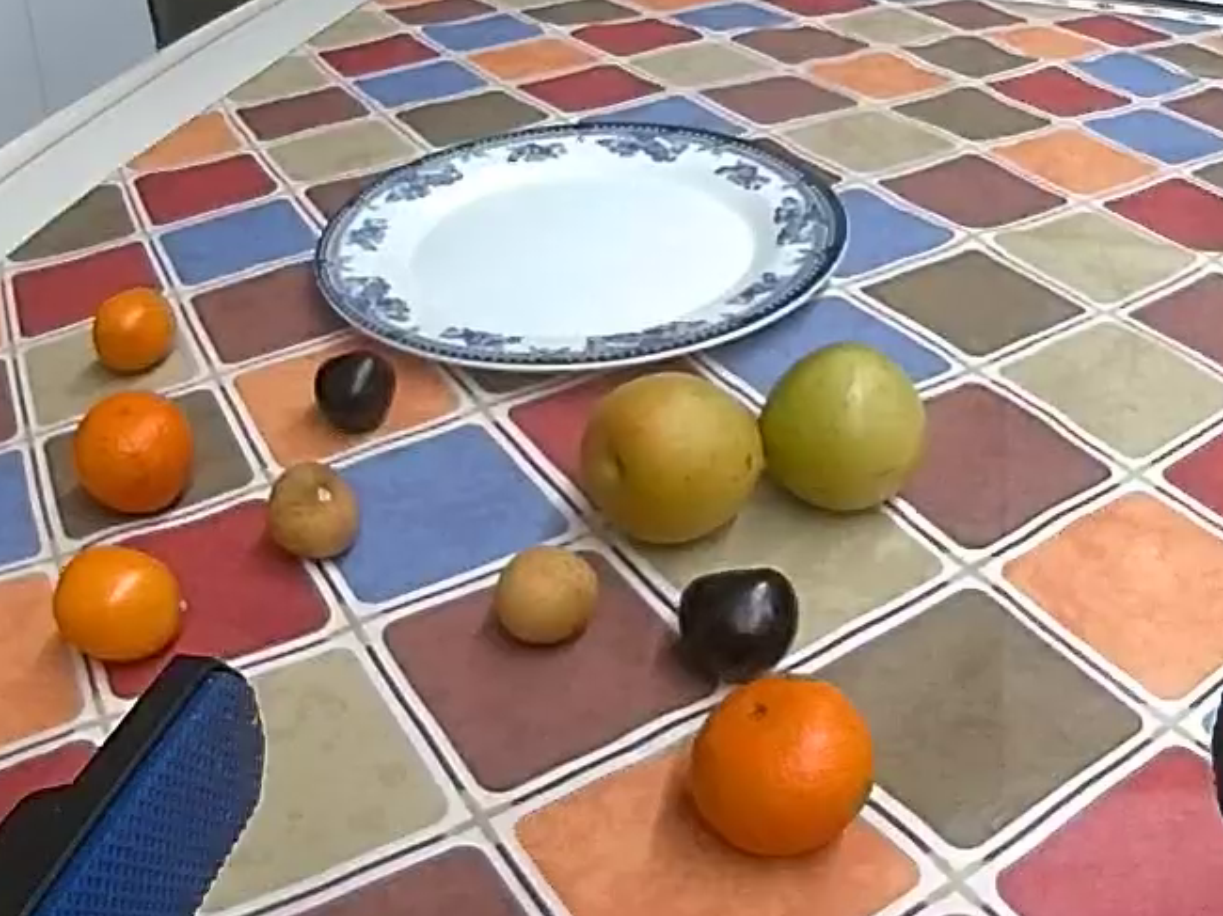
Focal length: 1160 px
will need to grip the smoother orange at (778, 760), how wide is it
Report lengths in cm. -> roughly 3.9cm
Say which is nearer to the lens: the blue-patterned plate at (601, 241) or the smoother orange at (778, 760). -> the smoother orange
